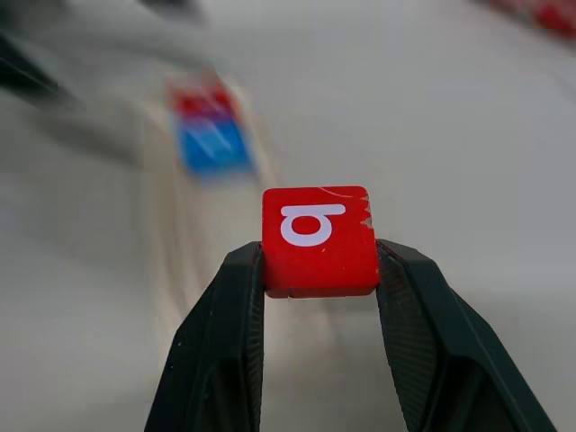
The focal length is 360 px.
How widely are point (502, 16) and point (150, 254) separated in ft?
1.037

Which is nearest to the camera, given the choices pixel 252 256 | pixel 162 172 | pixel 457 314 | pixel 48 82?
pixel 457 314

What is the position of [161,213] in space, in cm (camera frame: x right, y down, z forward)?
(-5.4, -0.1, 15.8)

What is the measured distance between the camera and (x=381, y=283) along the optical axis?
0.294ft

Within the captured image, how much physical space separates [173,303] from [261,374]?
7.0 centimetres

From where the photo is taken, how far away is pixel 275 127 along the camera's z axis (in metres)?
0.191

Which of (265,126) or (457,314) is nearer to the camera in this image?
(457,314)

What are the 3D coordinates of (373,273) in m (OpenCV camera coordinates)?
(0.022, 0.014, 0.088)

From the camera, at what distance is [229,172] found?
0.558 feet

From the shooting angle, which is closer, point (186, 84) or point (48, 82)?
point (48, 82)

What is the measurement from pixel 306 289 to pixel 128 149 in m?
0.136

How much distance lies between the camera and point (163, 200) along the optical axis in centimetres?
16.2

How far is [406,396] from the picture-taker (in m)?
0.075

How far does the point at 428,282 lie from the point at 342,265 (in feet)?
0.072

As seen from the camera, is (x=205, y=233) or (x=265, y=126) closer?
(x=205, y=233)

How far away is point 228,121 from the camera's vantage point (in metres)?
0.187

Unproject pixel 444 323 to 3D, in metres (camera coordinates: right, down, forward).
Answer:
(0.029, 0.019, 0.063)

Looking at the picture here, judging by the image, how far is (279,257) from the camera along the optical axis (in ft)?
0.300

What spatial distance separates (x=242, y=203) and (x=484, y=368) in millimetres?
119

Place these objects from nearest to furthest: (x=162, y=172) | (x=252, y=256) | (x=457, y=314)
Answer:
(x=457, y=314), (x=252, y=256), (x=162, y=172)

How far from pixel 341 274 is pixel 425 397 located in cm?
3.1

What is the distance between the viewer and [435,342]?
6.1 cm

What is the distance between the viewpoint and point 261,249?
0.093m
